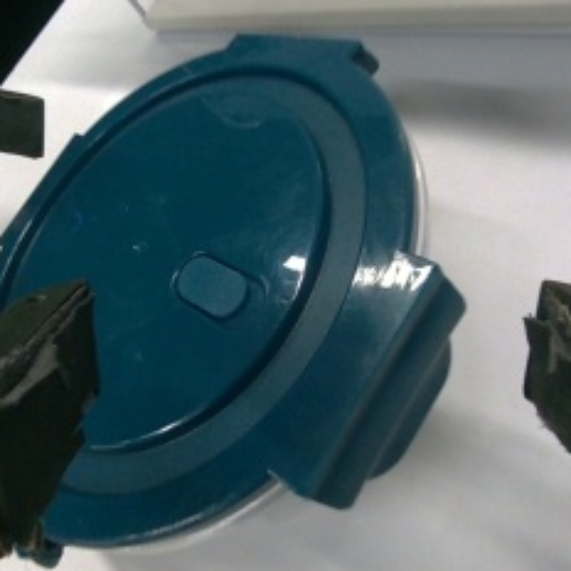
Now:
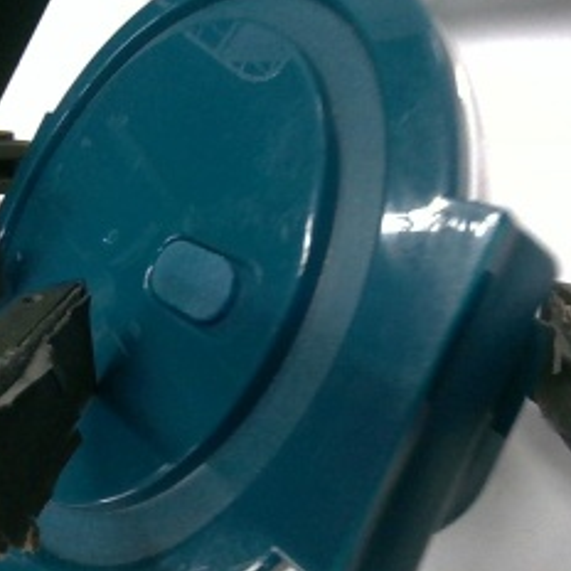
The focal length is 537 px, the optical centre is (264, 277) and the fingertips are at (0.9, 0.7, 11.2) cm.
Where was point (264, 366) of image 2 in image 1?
[261, 354]
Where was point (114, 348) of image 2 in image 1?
[133, 334]
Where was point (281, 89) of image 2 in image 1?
[289, 158]
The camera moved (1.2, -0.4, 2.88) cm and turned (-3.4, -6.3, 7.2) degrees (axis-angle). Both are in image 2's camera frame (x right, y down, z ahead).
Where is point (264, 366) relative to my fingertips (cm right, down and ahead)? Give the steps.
In image 1: (261, 354)
Lens distortion: small
Without the rotation = (261, 354) rotated by (3.4, 6.3, -7.2) degrees = (328, 318)
Disparity in x = 328 - 264 = 64 px
Pixels from centre = 328 - 264 = 64 px
Depth = (focal length × move right - pixels from centre × move ahead) / disparity = (537 × 1.2 - 64 × 2.88) / 64 = (644.4 - 184.32) / 64 = 460.08 / 64 = 7.2 cm
Right of the camera = (x - centre x) × depth / focal length = (264 - 264) × 7.2 / 537 = 0.0 cm
Down from the camera = (y - centre y) × depth / focal length = (366 - 277) × 7.2 / 537 = 1.2 cm
Offset = (right, down, depth) - fingertips = (0.0, 1.2, 7.2) - (0.9, 0.7, 11.2) = (-0.9, 0.5, -4.0) cm
If I closed now, would that point be between the fingertips? maybe
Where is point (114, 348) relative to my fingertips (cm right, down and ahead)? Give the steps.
In image 1: (133, 334)
Lens distortion: small
Without the rotation = (133, 334) rotated by (3.4, 6.3, -7.2) degrees = (200, 313)
Disparity in x = 200 - 114 = 86 px
Pixels from centre = 200 - 264 = -64 px
Depth = (focal length × move right - pixels from centre × move ahead) / disparity = (537 × 1.2 - (-64) × 2.88) / 86 = (644.4 - (-184.32)) / 86 = 828.72 / 86 = 9.6 cm
Right of the camera = (x - centre x) × depth / focal length = (114 - 264) × 9.6 / 537 = -2.7 cm
Down from the camera = (y - centre y) × depth / focal length = (348 - 277) × 9.6 / 537 = 1.3 cm
Offset = (right, down, depth) - fingertips = (-2.7, 1.3, 9.6) - (0.9, 0.7, 11.2) = (-3.6, 0.6, -1.6) cm
If I closed now, would that point be between the fingertips? maybe
